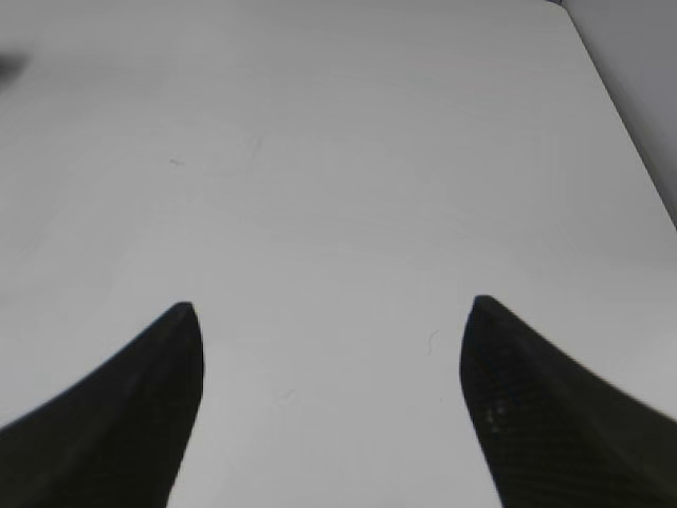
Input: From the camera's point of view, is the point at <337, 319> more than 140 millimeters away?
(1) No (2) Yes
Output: 2
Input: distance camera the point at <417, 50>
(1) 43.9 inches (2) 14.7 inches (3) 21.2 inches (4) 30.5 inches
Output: 3
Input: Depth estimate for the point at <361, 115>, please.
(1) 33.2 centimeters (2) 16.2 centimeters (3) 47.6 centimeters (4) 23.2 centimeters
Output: 3
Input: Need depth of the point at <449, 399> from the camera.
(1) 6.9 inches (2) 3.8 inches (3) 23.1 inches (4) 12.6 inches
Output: 4
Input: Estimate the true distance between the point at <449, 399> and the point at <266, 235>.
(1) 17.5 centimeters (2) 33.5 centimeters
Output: 1
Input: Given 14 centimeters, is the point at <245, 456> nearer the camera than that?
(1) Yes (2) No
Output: 2
